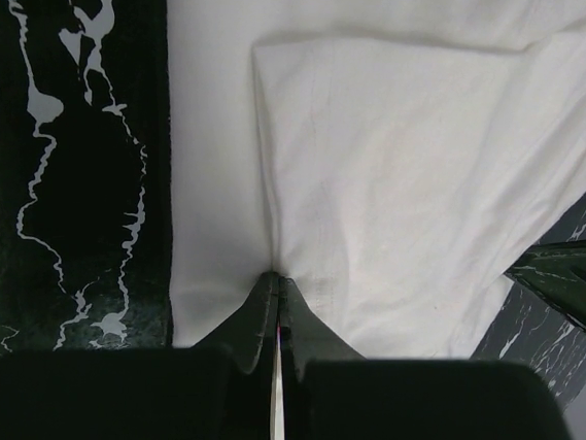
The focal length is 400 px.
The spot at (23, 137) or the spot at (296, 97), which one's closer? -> The spot at (23, 137)
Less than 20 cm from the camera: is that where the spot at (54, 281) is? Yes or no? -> Yes
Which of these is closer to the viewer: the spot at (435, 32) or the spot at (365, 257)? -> The spot at (435, 32)
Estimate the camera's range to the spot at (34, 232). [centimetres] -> 10.1 cm
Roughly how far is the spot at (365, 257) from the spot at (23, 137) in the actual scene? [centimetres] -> 12.5 cm
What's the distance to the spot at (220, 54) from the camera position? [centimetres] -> 10.5 cm
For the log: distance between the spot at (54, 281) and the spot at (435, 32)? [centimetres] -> 14.2 cm
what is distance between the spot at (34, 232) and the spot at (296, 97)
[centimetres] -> 8.1 cm
